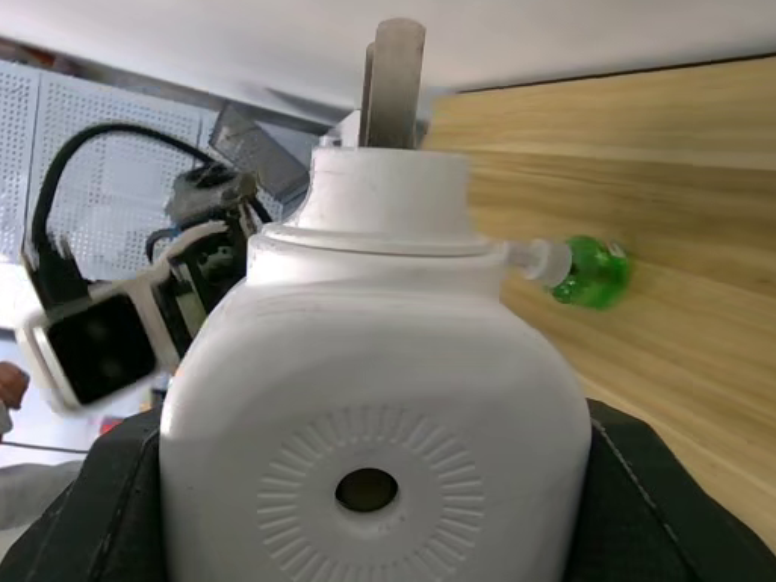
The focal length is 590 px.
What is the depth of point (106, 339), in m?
0.251
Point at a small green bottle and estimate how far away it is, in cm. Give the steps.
Position in the image: (596, 283)
Endpoints: (584, 306), (599, 240)
Size in the image = √((599 − 584)² + (306 − 240)²) = 68 px
Physical size ≈ 4.2 cm
Distance = focal length × physical size / size in the image = 590 × 4.2 / 68 = 36.4 cm
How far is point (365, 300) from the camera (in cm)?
7.2
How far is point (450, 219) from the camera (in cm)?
7.5
